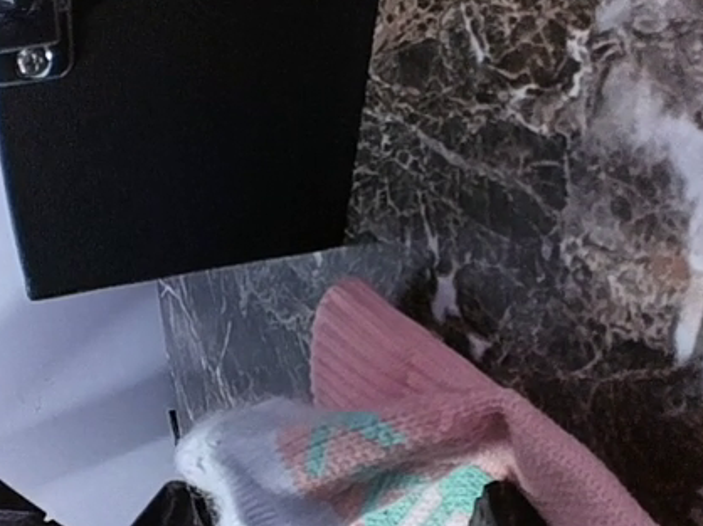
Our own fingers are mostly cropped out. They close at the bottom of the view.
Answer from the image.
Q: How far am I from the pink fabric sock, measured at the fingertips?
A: 1.8 centimetres
